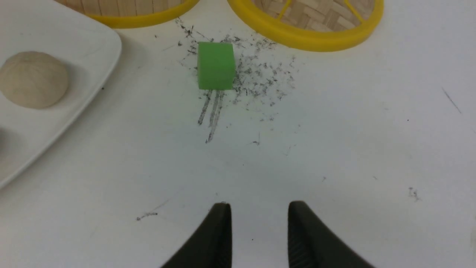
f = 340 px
Bucketing x into two bins where bin 0 is the right half, which does the part of the plate at pixel column 48, row 29 fall in, column 1 or column 0? Answer in JSON. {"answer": "column 1"}
Within the frame, could more equal-width items be lined up side by side to the right of the basket at pixel column 119, row 13 than to its left? Answer in JSON. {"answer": "yes"}
